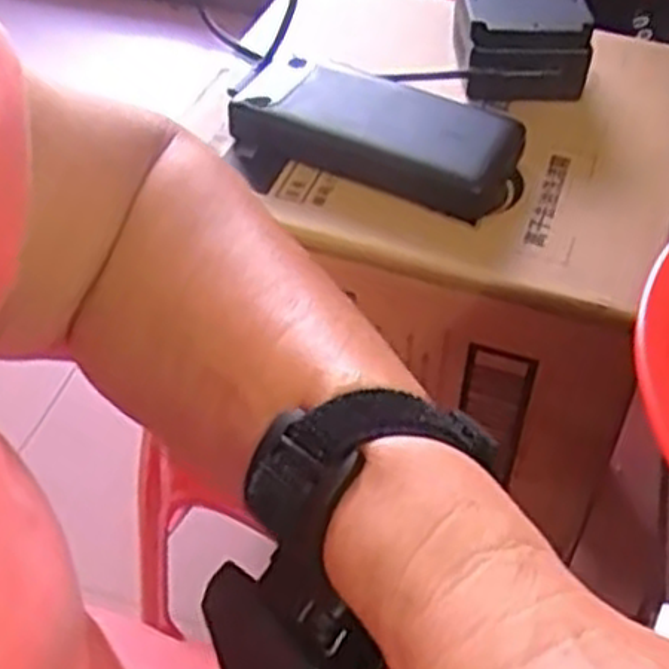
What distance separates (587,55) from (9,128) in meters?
0.420

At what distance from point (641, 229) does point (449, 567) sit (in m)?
0.335

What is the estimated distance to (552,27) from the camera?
0.563m

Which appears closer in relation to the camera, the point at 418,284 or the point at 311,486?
the point at 311,486

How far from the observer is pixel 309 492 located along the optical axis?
261 millimetres

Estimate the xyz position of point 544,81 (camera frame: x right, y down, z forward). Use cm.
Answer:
(12.7, -15.2, 58.9)

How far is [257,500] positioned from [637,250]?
299 mm

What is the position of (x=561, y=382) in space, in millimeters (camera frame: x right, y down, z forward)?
(118, 25, 519)

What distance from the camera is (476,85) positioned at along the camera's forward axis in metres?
0.587

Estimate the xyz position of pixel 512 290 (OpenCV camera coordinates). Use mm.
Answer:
(88, -22, 494)

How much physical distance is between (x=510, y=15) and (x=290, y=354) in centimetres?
37.4

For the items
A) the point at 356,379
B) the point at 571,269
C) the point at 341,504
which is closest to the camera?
the point at 341,504

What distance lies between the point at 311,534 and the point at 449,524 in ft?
0.138

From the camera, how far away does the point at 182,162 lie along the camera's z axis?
13.86 inches

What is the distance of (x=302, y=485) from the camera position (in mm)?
262

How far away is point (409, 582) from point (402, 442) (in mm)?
40

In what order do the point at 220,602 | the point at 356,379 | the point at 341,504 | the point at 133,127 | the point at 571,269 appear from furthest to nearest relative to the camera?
the point at 571,269 → the point at 133,127 → the point at 220,602 → the point at 356,379 → the point at 341,504

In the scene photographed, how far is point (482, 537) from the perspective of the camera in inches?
9.30

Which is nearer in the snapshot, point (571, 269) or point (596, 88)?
point (571, 269)

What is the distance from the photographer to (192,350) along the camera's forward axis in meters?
0.312

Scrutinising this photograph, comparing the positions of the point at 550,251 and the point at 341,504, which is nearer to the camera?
the point at 341,504

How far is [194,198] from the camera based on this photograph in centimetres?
33.9

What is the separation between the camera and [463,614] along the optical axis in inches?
8.67
